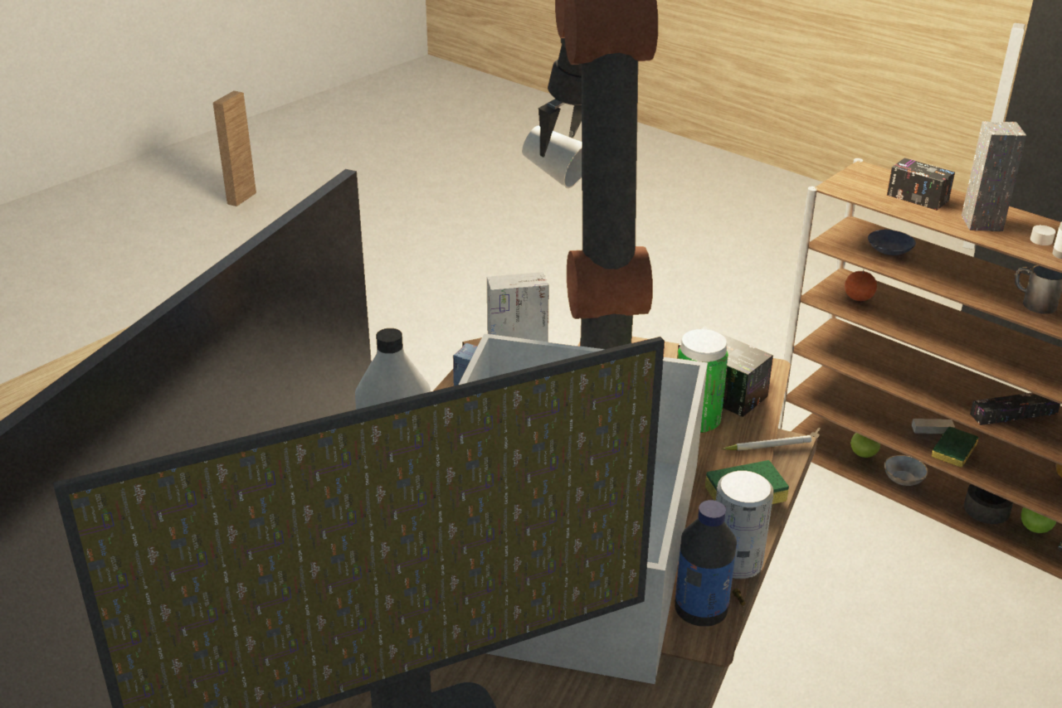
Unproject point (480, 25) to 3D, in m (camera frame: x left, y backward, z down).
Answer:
(0.222, -5.399, -1.455)

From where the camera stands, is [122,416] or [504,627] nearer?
[504,627]

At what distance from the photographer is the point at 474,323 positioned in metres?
3.695

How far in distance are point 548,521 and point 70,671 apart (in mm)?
709

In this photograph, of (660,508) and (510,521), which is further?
(660,508)

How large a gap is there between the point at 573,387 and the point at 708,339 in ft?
2.164

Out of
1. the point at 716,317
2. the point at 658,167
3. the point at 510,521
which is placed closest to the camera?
the point at 510,521

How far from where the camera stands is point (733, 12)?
4.513 metres

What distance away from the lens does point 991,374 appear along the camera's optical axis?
8.807 ft

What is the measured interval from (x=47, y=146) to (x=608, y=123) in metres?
3.377

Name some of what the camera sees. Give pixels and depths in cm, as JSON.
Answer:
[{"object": "cup", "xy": [556, 157], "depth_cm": 209.1}, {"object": "pen", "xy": [770, 443], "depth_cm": 170.9}]

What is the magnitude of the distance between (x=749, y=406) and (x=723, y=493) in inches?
14.22

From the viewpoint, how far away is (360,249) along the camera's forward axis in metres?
1.916

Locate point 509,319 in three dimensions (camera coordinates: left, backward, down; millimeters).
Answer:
(30, -1750, -49)

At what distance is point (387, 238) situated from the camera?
13.633 feet

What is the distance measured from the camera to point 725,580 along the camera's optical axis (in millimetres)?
1395

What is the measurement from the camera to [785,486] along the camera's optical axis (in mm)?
1602

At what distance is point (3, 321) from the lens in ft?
12.101
